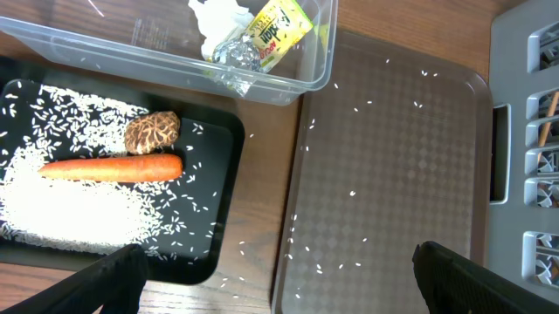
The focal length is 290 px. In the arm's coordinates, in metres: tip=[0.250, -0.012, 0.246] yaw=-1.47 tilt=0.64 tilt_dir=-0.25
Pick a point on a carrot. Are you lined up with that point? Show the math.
Carrot: pixel (148, 168)
Going straight down, the gripper lands at: (228, 213)
Offset right in the picture ≈ -0.087 m
Offset up in the picture ≈ 0.048 m
Picture right, in the arm's axes = (cos(yaw), sin(yaw)) = (cos(-1.47), sin(-1.47)) = (0.101, -0.995)
Picture up, in the arm's axes = (-sin(yaw), cos(yaw)) = (0.995, 0.101)
Move = offset right · picture right + offset up · picture up = -0.087 · (0.101, -0.995) + 0.048 · (0.995, 0.101) = (0.039, 0.091) m
New position = tip + move = (0.250, -0.012) + (0.039, 0.091) = (0.289, 0.079) m
Length of the move = √(0.039² + 0.091²) = 0.099 m
Lined up (within 0.02 m)? 0.099 ≥ 0.02, so no
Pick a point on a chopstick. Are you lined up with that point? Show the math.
Chopstick: pixel (546, 131)
Going straight down, the gripper lands at: (228, 213)
Offset right in the picture ≈ 0.400 m
Offset up in the picture ≈ 0.109 m
Picture right, in the arm's axes = (cos(yaw), sin(yaw)) = (cos(-1.47), sin(-1.47)) = (0.101, -0.995)
Picture up, in the arm's axes = (-sin(yaw), cos(yaw)) = (0.995, 0.101)
Move = offset right · picture right + offset up · picture up = 0.400 · (0.101, -0.995) + 0.109 · (0.995, 0.101) = (0.149, -0.387) m
New position = tip + move = (0.250, -0.012) + (0.149, -0.387) = (0.399, -0.399) m
Length of the move = √(0.149² + (-0.387)²) = 0.415 m
Lined up (within 0.02 m)? 0.415 ≥ 0.02, so no
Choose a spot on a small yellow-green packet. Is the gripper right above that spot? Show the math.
Small yellow-green packet: pixel (280, 25)
Going straight down, the gripper lands at: (228, 213)
Offset right in the picture ≈ 0.049 m
Offset up in the picture ≈ 0.220 m
Picture right, in the arm's axes = (cos(yaw), sin(yaw)) = (cos(-1.47), sin(-1.47)) = (0.101, -0.995)
Picture up, in the arm's axes = (-sin(yaw), cos(yaw)) = (0.995, 0.101)
Move = offset right · picture right + offset up · picture up = 0.049 · (0.101, -0.995) + 0.220 · (0.995, 0.101) = (0.224, -0.027) m
New position = tip + move = (0.250, -0.012) + (0.224, -0.027) = (0.474, -0.039) m
Length of the move = √(0.224² + (-0.027)²) = 0.226 m
Lined up (within 0.02 m)? 0.226 ≥ 0.02, so no
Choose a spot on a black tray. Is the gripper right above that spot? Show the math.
Black tray: pixel (218, 145)
Going straight down, the gripper lands at: (228, 213)
Offset right in the picture ≈ -0.014 m
Offset up in the picture ≈ 0.081 m
Picture right, in the arm's axes = (cos(yaw), sin(yaw)) = (cos(-1.47), sin(-1.47)) = (0.101, -0.995)
Picture up, in the arm's axes = (-sin(yaw), cos(yaw)) = (0.995, 0.101)
Move = offset right · picture right + offset up · picture up = -0.014 · (0.101, -0.995) + 0.081 · (0.995, 0.101) = (0.079, 0.022) m
New position = tip + move = (0.250, -0.012) + (0.079, 0.022) = (0.329, 0.010) m
Length of the move = √(0.079² + 0.022²) = 0.082 m
Lined up (within 0.02 m)? 0.082 ≥ 0.02, so no
